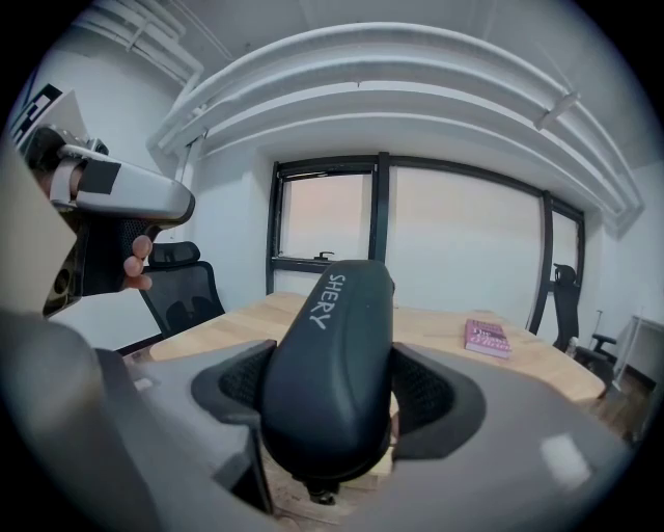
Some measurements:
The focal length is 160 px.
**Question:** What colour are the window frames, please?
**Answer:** Black or very dark

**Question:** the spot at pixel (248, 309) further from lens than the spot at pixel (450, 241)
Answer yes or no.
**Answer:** No

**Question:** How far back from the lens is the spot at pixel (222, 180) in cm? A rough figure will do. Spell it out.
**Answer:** One hundred eight centimetres

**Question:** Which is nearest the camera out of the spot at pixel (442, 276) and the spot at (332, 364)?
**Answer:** The spot at (332, 364)

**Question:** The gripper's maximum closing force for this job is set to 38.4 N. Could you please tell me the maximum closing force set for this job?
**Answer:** 38.4 N

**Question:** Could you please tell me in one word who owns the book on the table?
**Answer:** Unknown

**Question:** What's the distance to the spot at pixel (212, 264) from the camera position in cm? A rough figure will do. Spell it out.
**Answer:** One hundred eighteen centimetres

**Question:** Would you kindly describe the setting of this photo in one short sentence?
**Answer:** It is an indoor room with white walls, windows and overhead pipes.

